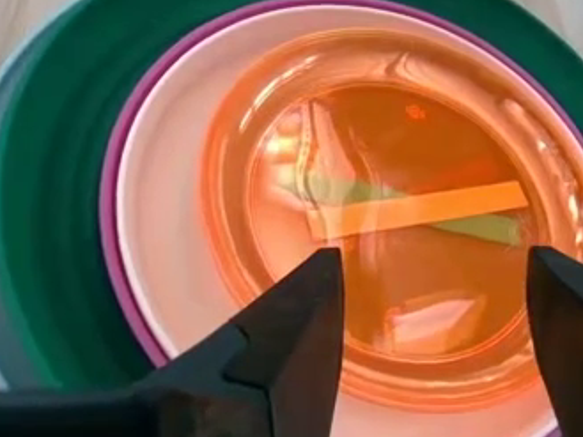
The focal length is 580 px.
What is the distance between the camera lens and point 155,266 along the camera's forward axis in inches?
7.12

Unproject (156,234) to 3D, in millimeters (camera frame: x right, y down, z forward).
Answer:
(-40, 5, 185)

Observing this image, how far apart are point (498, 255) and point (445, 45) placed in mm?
96

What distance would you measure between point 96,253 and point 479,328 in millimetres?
123

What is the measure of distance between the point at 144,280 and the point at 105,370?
0.086 feet

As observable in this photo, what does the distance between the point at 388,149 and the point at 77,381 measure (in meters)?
0.134

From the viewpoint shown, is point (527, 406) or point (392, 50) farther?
point (392, 50)

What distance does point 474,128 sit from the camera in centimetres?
23.5

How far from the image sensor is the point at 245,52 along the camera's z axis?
21.7cm

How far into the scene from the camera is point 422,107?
0.775 ft

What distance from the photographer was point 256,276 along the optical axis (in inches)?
7.61

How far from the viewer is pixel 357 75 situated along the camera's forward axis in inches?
9.13

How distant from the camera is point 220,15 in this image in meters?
0.233

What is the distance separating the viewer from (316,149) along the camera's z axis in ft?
0.721

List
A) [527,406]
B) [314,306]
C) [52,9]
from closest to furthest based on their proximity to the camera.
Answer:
[314,306]
[527,406]
[52,9]

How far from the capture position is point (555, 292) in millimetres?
86

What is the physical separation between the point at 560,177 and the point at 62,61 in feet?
0.620

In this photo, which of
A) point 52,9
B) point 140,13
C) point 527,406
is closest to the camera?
point 527,406

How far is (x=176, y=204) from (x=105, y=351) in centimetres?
4.9

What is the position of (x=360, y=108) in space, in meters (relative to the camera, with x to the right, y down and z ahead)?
(0.028, -0.044, 0.231)

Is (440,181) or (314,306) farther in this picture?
(440,181)

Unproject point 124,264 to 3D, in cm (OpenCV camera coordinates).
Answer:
(-4.7, 1.3, 17.6)

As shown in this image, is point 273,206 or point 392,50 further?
point 392,50
